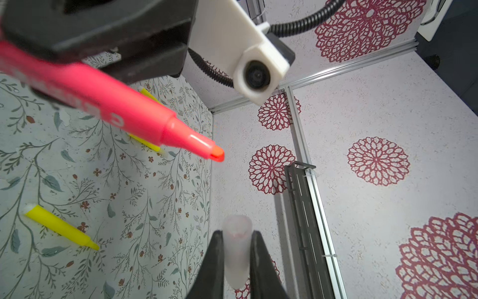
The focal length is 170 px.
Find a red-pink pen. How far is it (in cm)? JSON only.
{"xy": [75, 83], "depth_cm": 5.5}
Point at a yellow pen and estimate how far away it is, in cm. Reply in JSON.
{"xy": [82, 240], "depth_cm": 27.6}
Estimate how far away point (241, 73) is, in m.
0.12
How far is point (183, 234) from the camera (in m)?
0.51
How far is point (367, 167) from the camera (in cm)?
58.3
